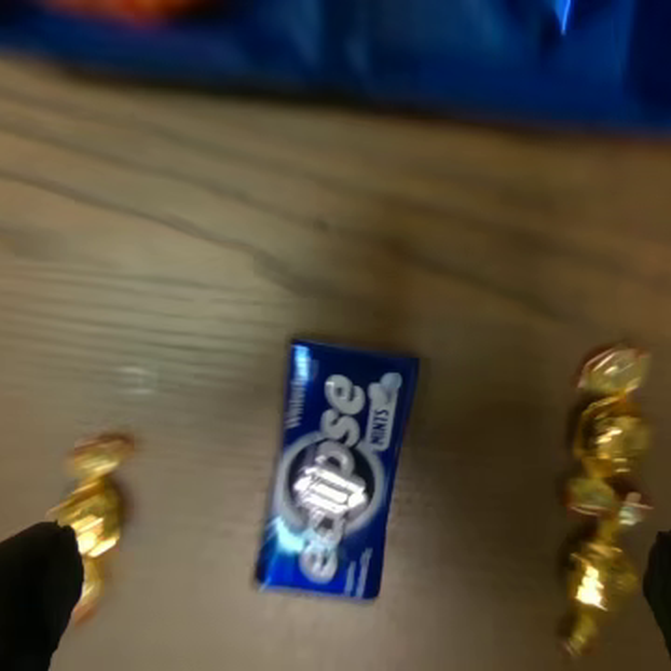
Measure the dark blue mint box @ (349,384) for me, longest side.
[A] 35 mm
[B] 142 mm
[C] 284 mm
[D] 71 mm
Answer: D
camera to the dark blue mint box @ (349,384) distance pls
[A] 175 mm
[B] 118 mm
[C] 80 mm
Answer: A
From this photo, how wide is the dark blue mint box @ (349,384)?
[A] 21 mm
[B] 33 mm
Answer: B
